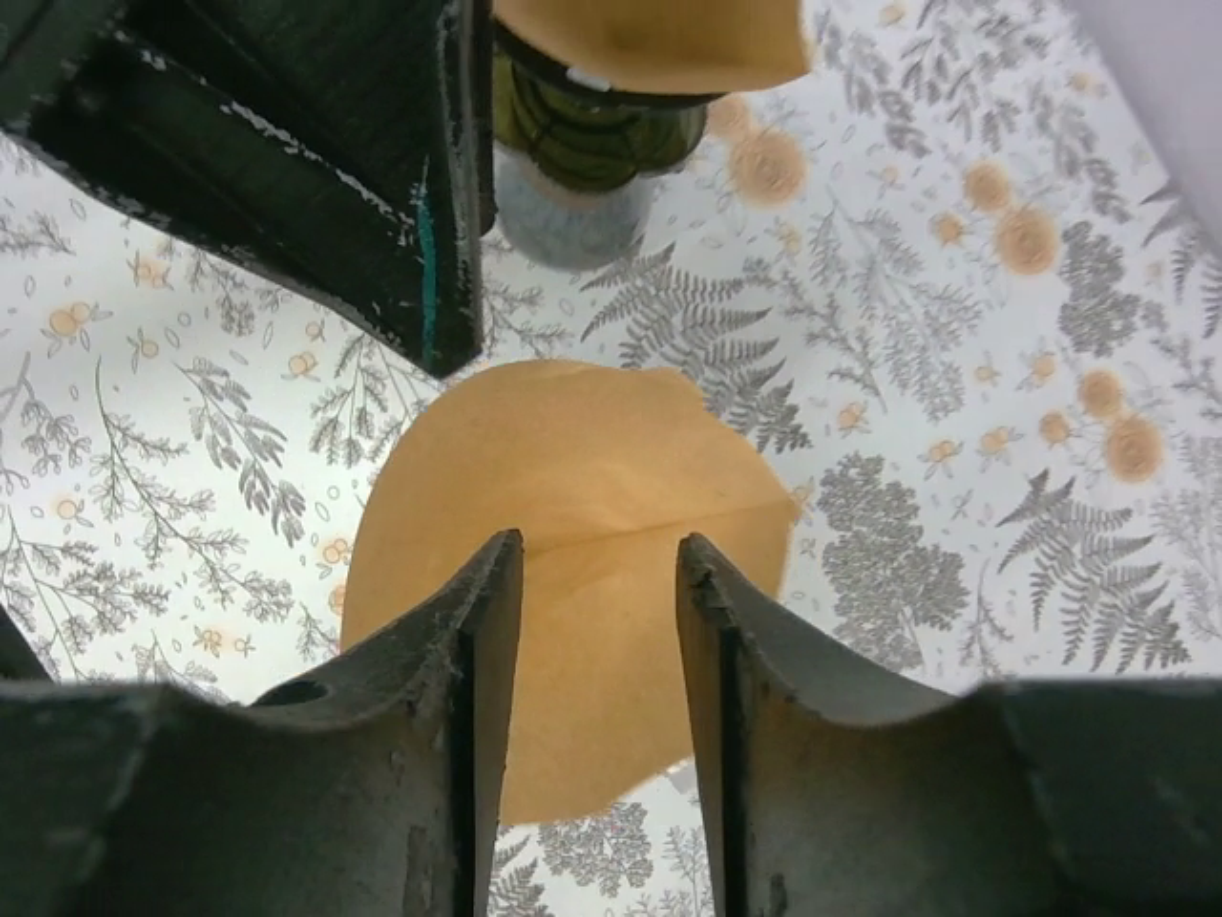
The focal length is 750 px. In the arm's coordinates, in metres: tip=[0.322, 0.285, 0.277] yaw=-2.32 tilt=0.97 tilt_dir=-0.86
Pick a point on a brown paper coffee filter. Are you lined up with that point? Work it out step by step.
Brown paper coffee filter: at (608, 463)
Spot straight below the gripper: (558, 539)
Error right in the picture: about 0.011 m
Error up in the picture: about 0.022 m
Picture right, in the arm's axes = (cos(yaw), sin(yaw)) = (cos(-2.32), sin(-2.32)) = (-0.681, -0.732)
Picture up, in the arm's axes = (-sin(yaw), cos(yaw)) = (0.732, -0.681)
Move = error right * picture right + error up * picture up = 0.011 * (-0.681, -0.732) + 0.022 * (0.732, -0.681) = (0.009, -0.023) m
Goal = tip + move = (0.322, 0.285) + (0.009, -0.023) = (0.331, 0.262) m
Distance to move = sqrt(0.009^2 + (-0.023)^2) = 0.025 m
Lined up (within 0.02 m)? 0.025 >= 0.02, so no
